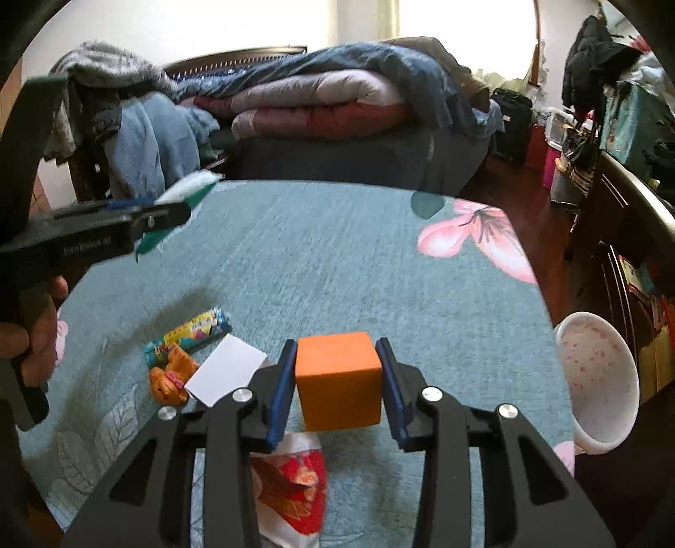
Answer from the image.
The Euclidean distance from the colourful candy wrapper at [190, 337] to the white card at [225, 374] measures 53 millimetres.
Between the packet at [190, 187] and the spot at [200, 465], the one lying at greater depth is the packet at [190, 187].
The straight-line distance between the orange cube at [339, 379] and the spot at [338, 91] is 555 millimetres.
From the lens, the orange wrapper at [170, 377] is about 134 millimetres away.
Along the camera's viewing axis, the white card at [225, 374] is 139 millimetres out.
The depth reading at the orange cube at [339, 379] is 95 millimetres.
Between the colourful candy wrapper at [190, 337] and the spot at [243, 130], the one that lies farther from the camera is the spot at [243, 130].
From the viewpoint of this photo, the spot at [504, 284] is 208 millimetres away.
